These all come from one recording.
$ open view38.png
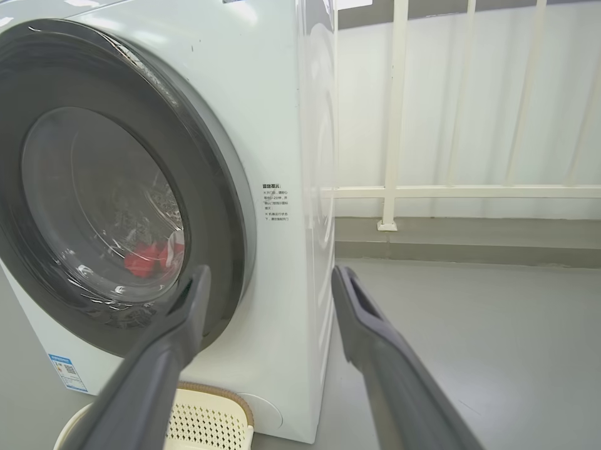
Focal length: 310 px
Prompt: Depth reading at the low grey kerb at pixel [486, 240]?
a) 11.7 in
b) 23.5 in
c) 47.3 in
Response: c)

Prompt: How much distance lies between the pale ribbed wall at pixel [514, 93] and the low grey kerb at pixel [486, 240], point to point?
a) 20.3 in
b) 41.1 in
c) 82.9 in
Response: a)

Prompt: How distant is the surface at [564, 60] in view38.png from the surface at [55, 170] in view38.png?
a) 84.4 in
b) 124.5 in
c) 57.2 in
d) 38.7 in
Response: c)

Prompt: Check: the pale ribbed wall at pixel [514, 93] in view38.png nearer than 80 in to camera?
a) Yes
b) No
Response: a)

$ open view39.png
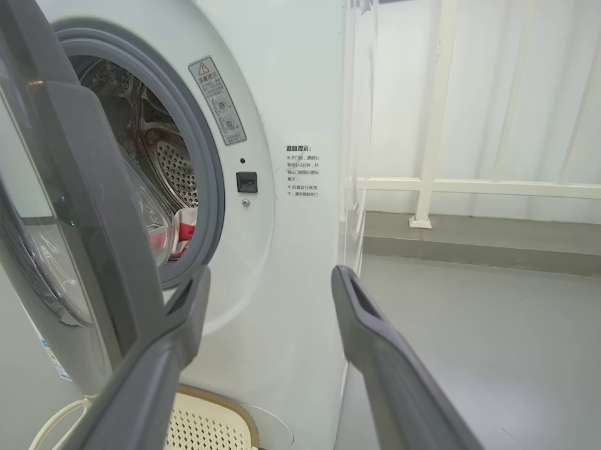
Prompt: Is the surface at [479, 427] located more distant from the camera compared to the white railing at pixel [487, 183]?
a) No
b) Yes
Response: a)

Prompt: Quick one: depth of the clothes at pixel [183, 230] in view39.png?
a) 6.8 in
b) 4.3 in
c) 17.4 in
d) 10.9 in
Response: c)

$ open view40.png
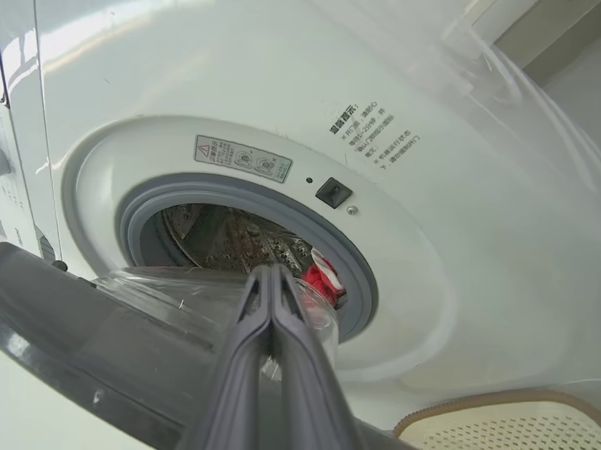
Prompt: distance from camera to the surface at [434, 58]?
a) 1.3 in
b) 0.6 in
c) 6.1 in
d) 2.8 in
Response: c)

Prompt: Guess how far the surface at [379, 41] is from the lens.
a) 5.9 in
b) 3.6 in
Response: a)

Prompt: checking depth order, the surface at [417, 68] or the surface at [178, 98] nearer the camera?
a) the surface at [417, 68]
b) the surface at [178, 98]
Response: a)

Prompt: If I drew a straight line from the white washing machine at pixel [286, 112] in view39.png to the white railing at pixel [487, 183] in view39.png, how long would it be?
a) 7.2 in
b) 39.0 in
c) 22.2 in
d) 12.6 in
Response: b)

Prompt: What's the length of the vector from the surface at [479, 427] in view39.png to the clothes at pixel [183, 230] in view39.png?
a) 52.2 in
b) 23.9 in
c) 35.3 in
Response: b)

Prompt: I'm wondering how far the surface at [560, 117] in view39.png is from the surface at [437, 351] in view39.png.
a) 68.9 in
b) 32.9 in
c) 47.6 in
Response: b)

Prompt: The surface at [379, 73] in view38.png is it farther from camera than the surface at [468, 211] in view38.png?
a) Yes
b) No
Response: b)

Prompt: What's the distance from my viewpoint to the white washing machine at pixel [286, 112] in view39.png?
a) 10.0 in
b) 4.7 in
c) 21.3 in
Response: a)

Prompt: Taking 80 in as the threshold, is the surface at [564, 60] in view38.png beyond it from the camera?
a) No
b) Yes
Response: a)

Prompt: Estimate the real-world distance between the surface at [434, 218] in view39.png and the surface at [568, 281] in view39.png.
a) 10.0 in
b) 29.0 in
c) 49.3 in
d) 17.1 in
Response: d)

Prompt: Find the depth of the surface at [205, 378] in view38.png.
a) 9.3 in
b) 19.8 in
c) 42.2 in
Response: b)

